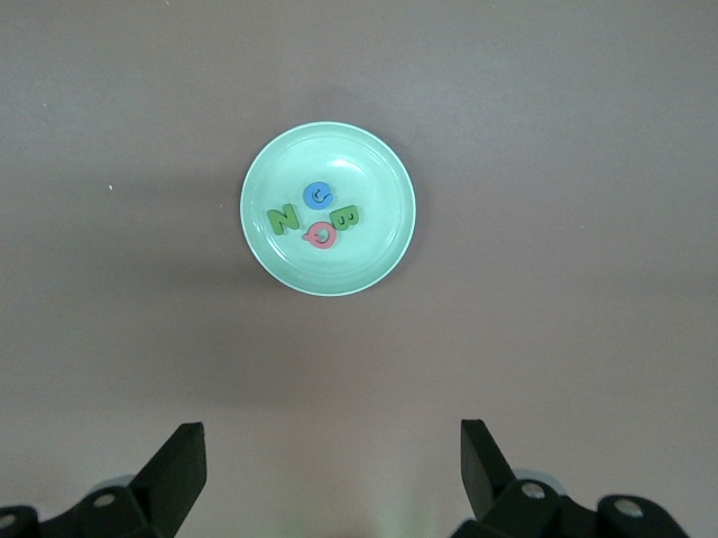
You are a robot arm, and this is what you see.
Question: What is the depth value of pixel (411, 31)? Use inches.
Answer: Around 18.2 in.

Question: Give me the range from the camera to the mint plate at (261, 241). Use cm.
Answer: 50.9 cm.

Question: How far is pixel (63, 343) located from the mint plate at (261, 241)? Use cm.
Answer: approx 30.7 cm

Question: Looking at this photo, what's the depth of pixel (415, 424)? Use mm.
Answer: Roughly 595 mm.

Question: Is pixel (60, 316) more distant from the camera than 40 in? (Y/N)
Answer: N

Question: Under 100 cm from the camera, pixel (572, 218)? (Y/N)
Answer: Y

